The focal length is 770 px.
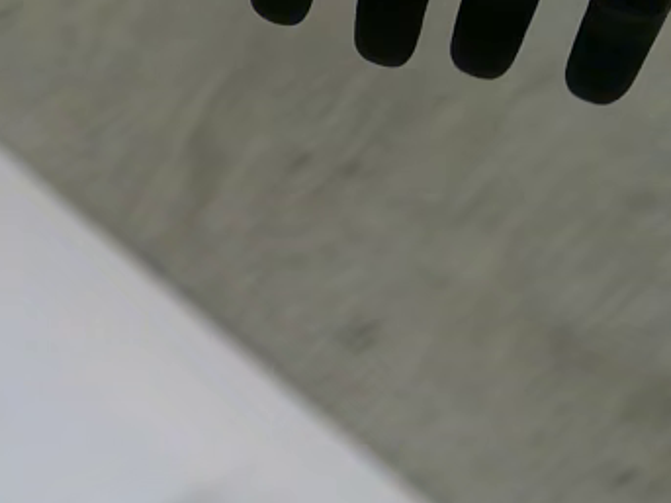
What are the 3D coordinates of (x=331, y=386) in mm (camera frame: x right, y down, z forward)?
(-4, 104, 590)

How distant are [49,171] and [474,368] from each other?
394 mm

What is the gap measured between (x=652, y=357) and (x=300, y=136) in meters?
0.287

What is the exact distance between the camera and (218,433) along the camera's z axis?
0.477 meters

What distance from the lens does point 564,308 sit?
0.532 metres

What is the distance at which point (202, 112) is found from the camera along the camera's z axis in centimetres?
60.8

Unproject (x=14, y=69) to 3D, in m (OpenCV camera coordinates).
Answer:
(-0.283, -0.161, 0.662)

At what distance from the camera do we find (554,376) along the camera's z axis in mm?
537

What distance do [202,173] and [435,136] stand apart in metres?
0.186

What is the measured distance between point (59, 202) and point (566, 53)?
1.361 feet

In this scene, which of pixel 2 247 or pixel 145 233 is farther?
pixel 145 233

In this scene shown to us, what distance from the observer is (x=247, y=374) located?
1.893 ft

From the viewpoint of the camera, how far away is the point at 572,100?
0.520m

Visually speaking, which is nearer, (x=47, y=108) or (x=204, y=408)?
(x=204, y=408)

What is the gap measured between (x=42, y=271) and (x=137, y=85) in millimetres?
186

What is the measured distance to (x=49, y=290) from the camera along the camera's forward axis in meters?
0.501

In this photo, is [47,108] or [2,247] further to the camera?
[47,108]

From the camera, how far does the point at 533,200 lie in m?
0.533

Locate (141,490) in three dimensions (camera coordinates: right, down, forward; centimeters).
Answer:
(-10.0, 12.3, 38.5)

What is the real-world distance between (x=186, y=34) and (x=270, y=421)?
308mm

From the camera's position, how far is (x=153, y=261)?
2.075ft
